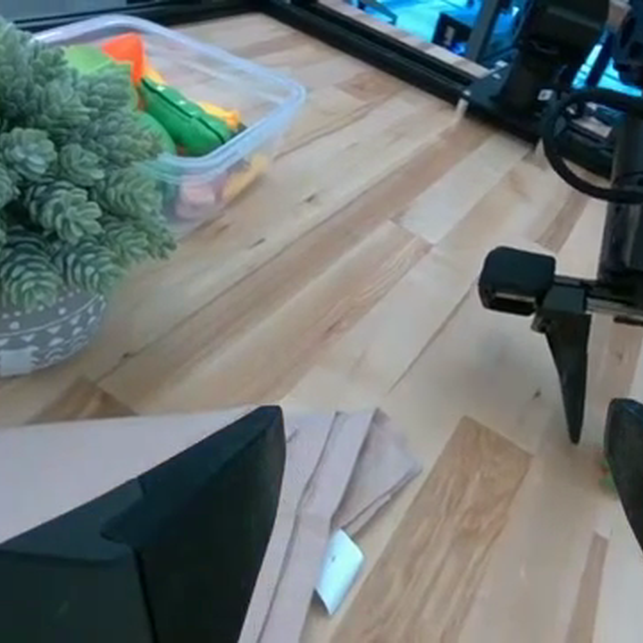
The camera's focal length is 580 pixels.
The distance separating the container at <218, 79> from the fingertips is 0.43 metres.
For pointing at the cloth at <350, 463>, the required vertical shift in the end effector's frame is down.
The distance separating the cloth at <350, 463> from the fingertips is 0.17 metres.
